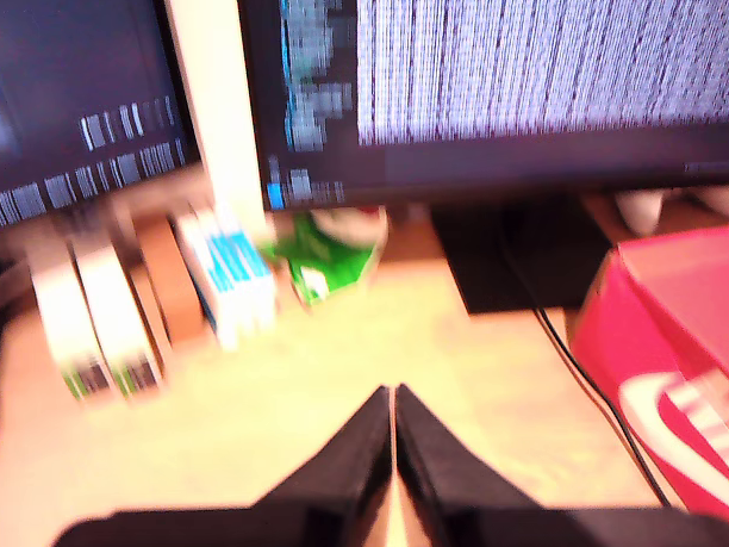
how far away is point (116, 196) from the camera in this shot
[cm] 46 cm
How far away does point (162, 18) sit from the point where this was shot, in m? 0.41 m
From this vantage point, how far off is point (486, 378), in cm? 46 cm
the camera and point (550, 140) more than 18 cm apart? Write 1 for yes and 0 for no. 1
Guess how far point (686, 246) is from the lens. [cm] 42 cm
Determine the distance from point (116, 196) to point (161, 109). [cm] 8 cm
